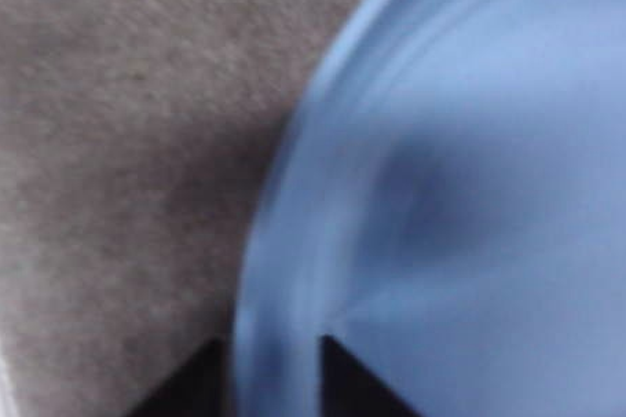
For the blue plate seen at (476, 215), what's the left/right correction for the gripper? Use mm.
It's 42 millimeters to the right.
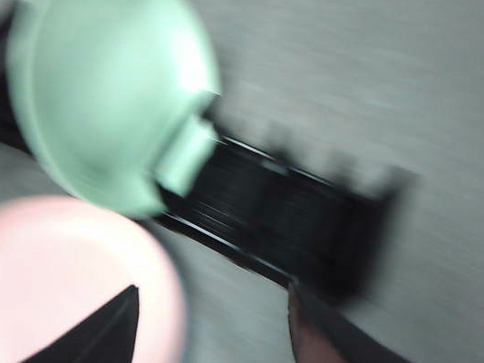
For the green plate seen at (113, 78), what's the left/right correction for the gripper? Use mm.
It's 85 millimeters to the left.
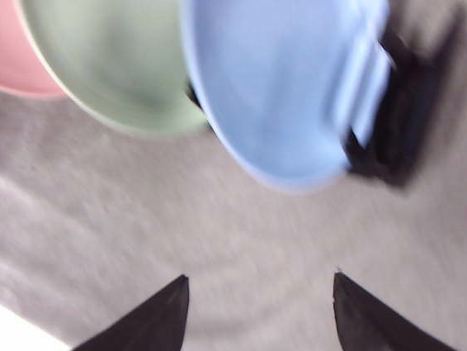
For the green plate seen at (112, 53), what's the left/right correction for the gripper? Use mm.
It's 122 millimeters to the left.
